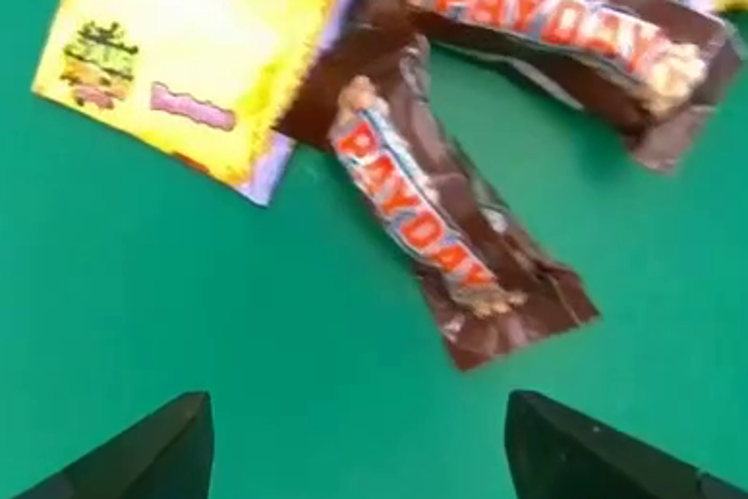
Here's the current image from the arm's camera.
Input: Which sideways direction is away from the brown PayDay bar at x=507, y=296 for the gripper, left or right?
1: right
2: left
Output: 2: left
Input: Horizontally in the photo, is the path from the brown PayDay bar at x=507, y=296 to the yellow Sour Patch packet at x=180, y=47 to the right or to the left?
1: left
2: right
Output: 1: left
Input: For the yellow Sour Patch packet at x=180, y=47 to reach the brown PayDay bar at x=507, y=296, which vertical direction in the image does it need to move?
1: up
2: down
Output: 2: down
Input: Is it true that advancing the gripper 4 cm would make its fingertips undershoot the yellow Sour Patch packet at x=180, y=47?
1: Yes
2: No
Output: 1: Yes
